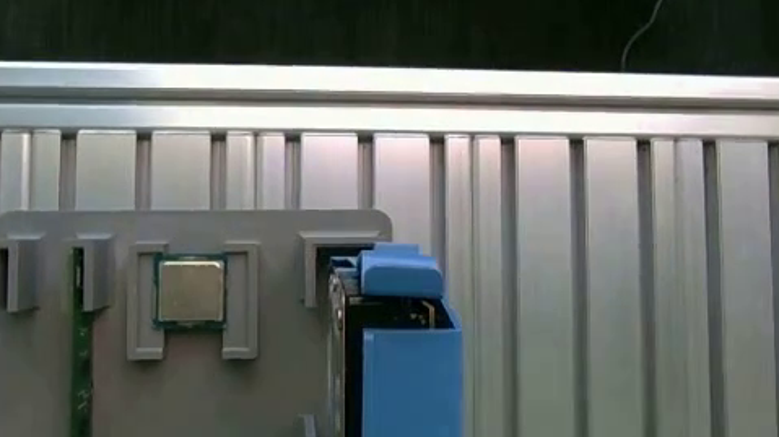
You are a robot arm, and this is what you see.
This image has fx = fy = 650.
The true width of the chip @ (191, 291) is 33 mm.
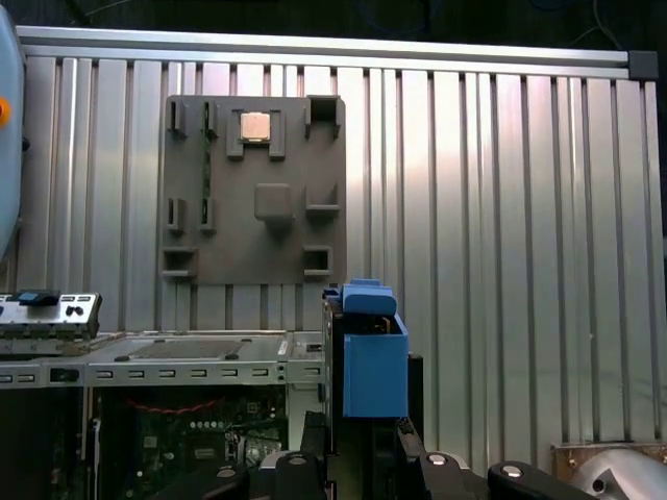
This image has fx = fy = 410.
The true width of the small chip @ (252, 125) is 32 mm.
